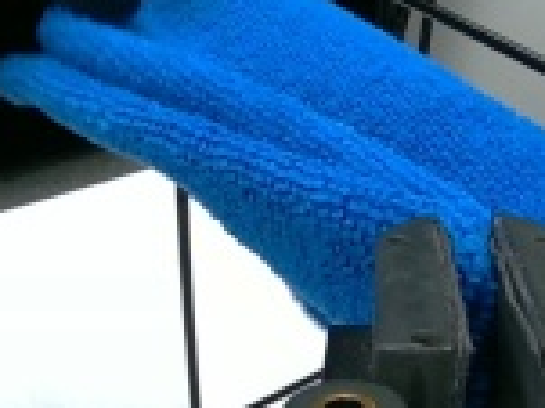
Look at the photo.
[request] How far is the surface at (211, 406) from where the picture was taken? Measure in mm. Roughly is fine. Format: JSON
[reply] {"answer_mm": 438}
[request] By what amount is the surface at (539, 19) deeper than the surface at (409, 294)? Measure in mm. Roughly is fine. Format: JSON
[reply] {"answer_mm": 1504}
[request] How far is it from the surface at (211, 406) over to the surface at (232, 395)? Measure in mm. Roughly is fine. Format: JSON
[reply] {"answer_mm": 13}
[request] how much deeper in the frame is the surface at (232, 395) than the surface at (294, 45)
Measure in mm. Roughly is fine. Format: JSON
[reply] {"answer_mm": 272}
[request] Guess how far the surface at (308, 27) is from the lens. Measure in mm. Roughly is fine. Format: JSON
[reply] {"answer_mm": 176}
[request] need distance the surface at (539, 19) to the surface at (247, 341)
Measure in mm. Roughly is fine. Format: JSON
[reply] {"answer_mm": 1332}
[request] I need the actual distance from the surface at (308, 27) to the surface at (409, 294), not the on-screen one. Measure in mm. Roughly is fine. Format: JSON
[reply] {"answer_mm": 105}
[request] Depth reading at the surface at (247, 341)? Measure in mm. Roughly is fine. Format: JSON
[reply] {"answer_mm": 479}
